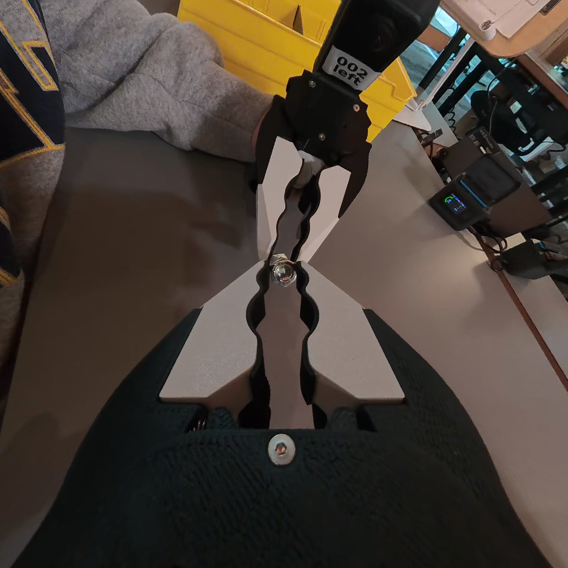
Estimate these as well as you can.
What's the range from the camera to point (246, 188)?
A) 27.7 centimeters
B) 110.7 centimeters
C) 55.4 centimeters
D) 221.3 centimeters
A
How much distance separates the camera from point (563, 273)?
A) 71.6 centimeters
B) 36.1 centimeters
B
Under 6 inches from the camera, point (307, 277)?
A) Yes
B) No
A
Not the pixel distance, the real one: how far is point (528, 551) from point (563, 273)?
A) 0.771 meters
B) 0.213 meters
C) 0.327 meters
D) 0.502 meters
D
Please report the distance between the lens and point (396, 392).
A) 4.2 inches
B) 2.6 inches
B
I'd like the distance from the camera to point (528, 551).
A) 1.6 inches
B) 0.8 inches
A
